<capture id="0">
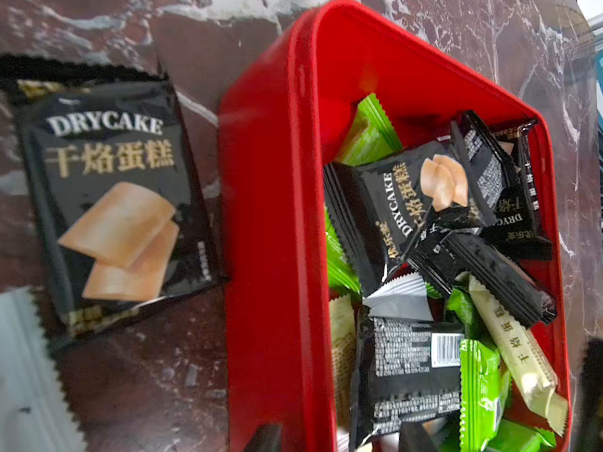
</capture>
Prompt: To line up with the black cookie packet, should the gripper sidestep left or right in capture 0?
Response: right

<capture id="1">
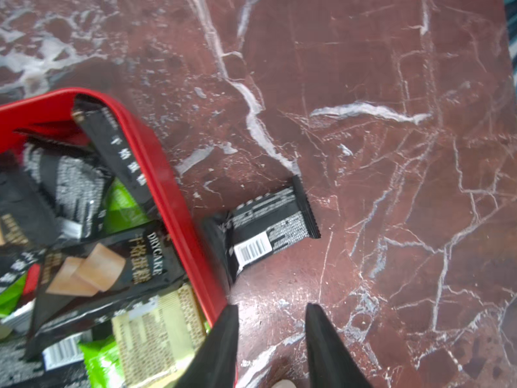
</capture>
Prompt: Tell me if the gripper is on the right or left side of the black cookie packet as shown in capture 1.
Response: right

